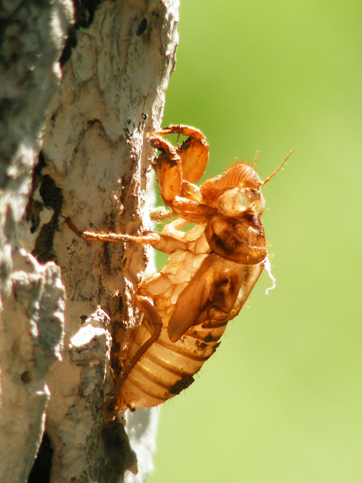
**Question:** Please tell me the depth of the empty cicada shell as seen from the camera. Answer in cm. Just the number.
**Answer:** 8

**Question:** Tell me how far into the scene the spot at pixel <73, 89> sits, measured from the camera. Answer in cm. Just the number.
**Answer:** 7

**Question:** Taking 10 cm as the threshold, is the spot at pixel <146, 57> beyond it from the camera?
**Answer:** nope

